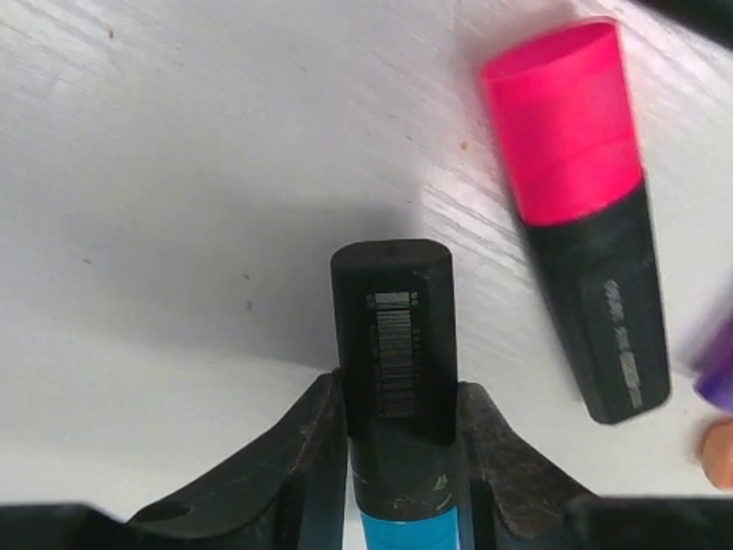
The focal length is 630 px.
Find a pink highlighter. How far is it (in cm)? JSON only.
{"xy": [556, 96], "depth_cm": 11.0}
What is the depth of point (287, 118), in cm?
11.9
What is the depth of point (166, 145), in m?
0.118
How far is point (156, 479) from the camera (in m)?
0.168
